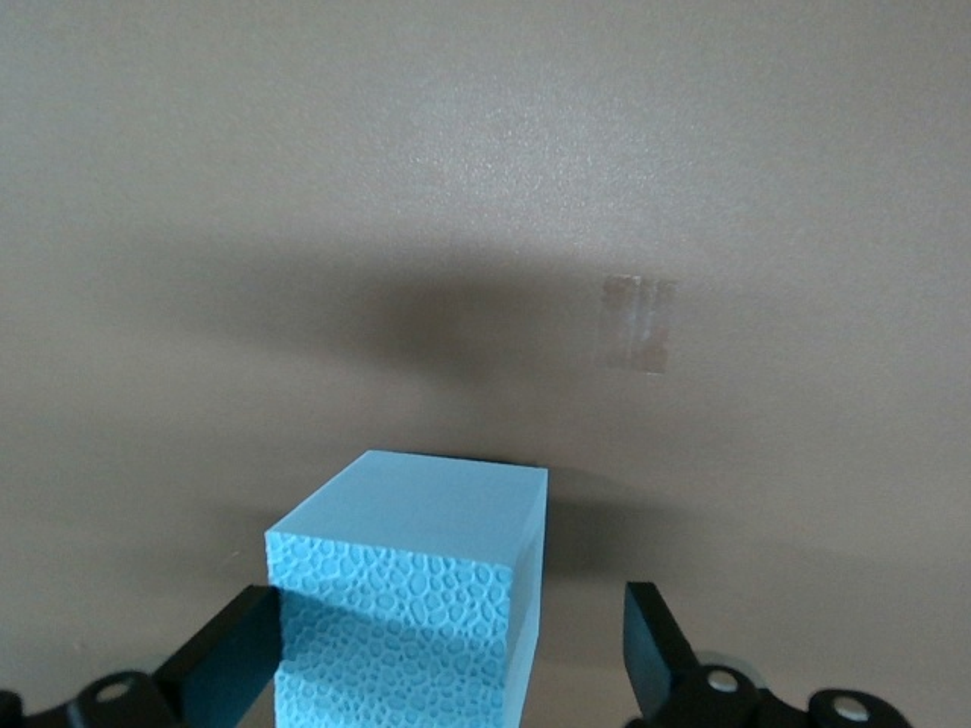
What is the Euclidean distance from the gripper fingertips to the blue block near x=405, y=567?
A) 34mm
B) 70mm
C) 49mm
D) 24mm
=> A) 34mm
